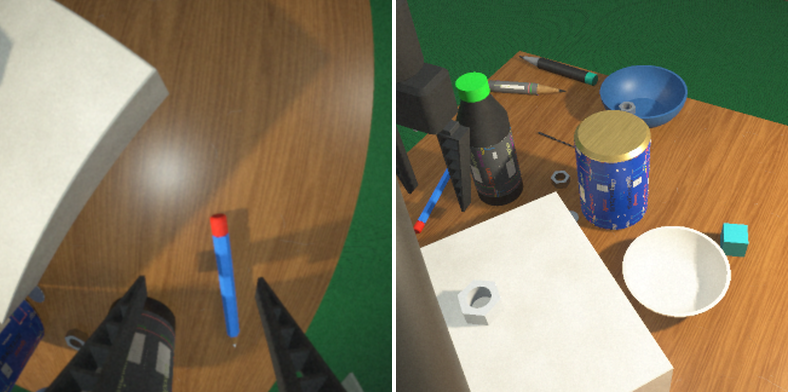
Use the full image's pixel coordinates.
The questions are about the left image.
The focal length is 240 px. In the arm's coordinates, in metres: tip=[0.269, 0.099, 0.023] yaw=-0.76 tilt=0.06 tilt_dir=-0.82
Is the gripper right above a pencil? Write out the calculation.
Pencil: at (225, 274)
Going straight down, the gripper lands at: (199, 268)
Gap right in the image ~ 0.016 m
Gap up in the image ~ 0.001 m
Image right, in the arm's axes = (cos(yaw), sin(yaw)) = (cos(-0.76), sin(-0.76)) = (0.725, -0.689)
Image up, in the arm's axes = (-sin(yaw), cos(yaw)) = (0.689, 0.725)
Move = gap right * image right + gap up * image up = 0.016 * (0.725, -0.689) + 0.001 * (0.689, 0.725) = (0.012, -0.010) m
New position = tip + move = (0.269, 0.099) + (0.012, -0.010) = (0.281, 0.089) m
Distance to move = sqrt(0.012**2 + (-0.010)**2) = 0.016 m
Lined up (within 0.02 m)? 0.016 < 0.02, so yes
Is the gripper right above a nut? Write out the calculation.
Nut: at (77, 335)
Going straight down, the gripper lands at: (199, 268)
Gap right in the image ~ -0.104 m
Gap up in the image ~ -0.074 m
Image right, in the arm's axes = (cos(yaw), sin(yaw)) = (cos(-0.76), sin(-0.76)) = (0.725, -0.689)
Image up, in the arm's axes = (-sin(yaw), cos(yaw)) = (0.689, 0.725)
Move = gap right * image right + gap up * image up = -0.104 * (0.725, -0.689) + (-0.074) * (0.689, 0.725) = (-0.126, 0.018) m
New position = tip + move = (0.269, 0.099) + (-0.126, 0.018) = (0.143, 0.117) m
Distance to move = sqrt((-0.126)**2 + 0.018**2) = 0.127 m
Lined up (within 0.02 m)? 0.127 >= 0.02, so no
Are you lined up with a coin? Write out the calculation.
Coin: at (37, 294)
Going straight down, the gripper lands at: (199, 268)
Gap right in the image ~ -0.136 m
Gap up in the image ~ -0.037 m
Image right, in the arm's axes = (cos(yaw), sin(yaw)) = (cos(-0.76), sin(-0.76)) = (0.725, -0.689)
Image up, in the arm's axes = (-sin(yaw), cos(yaw)) = (0.689, 0.725)
Move = gap right * image right + gap up * image up = -0.136 * (0.725, -0.689) + (-0.037) * (0.689, 0.725) = (-0.124, 0.067) m
New position = tip + move = (0.269, 0.099) + (-0.124, 0.067) = (0.145, 0.166) m
Distance to move = sqrt((-0.124)**2 + 0.067**2) = 0.141 m
Lined up (within 0.02 m)? 0.141 >= 0.02, so no
